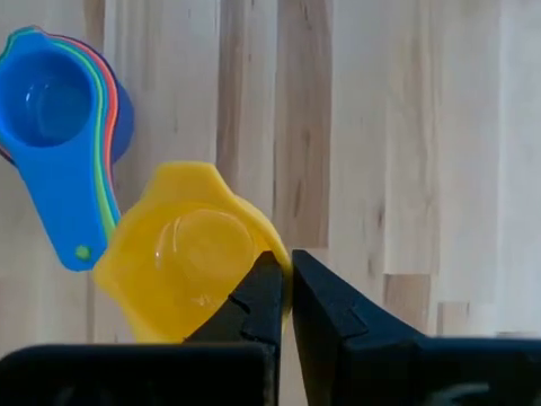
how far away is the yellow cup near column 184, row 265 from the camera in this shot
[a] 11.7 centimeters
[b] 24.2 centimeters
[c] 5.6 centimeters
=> a
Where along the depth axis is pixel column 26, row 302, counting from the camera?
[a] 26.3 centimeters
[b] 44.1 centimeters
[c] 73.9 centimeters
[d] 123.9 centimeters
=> a
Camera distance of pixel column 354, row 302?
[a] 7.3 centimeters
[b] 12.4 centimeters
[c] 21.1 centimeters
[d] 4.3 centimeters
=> a
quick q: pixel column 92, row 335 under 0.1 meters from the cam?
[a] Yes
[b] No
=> b
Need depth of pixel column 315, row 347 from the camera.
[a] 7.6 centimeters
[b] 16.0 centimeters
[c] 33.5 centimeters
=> a
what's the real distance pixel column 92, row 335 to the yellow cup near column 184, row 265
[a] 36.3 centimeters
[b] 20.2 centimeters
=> b
